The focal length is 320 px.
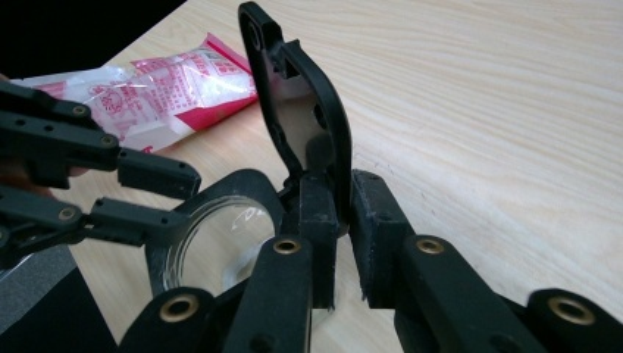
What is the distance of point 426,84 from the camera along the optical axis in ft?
0.906

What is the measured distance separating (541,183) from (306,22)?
0.951ft

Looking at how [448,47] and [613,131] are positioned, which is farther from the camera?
[448,47]

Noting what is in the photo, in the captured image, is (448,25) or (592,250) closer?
(592,250)

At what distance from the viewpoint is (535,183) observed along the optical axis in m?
0.209

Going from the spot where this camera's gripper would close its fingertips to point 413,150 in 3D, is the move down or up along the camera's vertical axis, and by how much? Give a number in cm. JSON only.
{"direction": "up", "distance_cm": 2.6}

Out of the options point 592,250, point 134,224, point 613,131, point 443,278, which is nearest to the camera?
point 443,278

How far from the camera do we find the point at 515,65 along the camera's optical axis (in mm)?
263

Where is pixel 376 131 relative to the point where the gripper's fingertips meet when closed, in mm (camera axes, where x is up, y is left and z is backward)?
(43, -46, -151)

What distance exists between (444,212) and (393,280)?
15.4 cm

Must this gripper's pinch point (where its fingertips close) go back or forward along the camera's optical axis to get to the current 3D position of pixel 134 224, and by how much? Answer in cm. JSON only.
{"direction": "forward", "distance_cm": 2.5}

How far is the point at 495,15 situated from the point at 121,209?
0.345m

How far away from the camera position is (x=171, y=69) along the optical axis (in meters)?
0.294

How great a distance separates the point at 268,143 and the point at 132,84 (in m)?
0.132

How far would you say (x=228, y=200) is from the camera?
16.7 cm

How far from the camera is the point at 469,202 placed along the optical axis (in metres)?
0.214

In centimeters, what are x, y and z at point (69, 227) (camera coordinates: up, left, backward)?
(-2.0, 9.5, -12.5)

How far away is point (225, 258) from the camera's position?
0.238 meters

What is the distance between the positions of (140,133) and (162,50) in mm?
193

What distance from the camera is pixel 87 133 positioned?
15.3 centimetres

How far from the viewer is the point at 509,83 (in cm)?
25.5

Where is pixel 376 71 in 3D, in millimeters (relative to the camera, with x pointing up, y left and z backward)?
(98, -62, -299)

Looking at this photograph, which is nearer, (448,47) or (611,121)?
(611,121)

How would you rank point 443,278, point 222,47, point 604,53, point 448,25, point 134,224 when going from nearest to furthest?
point 443,278
point 134,224
point 604,53
point 448,25
point 222,47

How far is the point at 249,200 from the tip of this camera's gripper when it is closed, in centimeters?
6.3

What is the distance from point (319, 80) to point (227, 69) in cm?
25.7

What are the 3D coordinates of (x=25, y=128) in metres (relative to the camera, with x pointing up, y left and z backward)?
(0.021, 0.127, -0.141)
